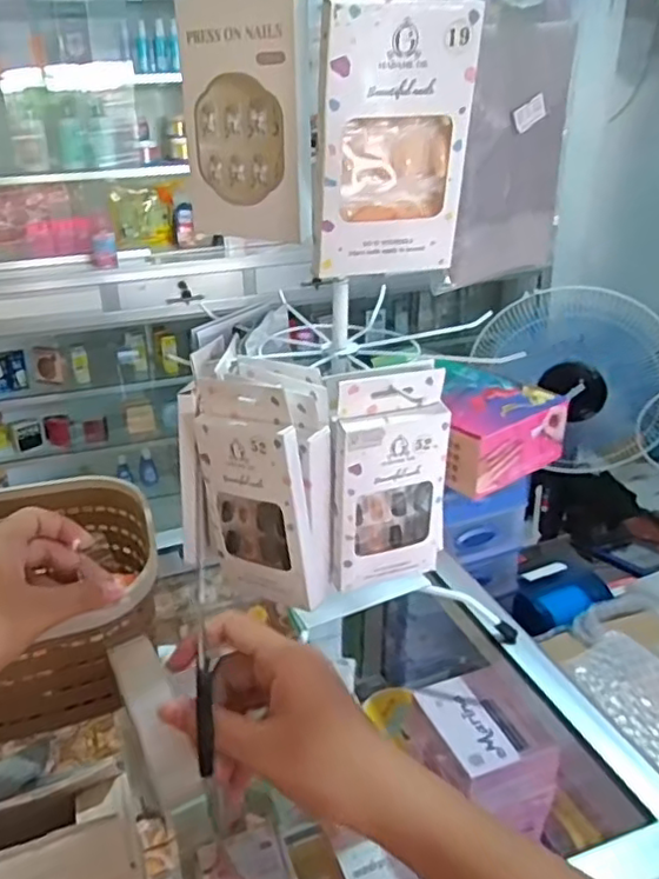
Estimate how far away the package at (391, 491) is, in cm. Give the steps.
Endpoints: (389, 367), (389, 580)
Actual size: about 13.1 cm
Apparent size = 580 - 367 = 213 px
Focal length: about 690 px
Depth = focal length * actual size / apparent size = 690 * 13.1 / 213 = 42.4 cm
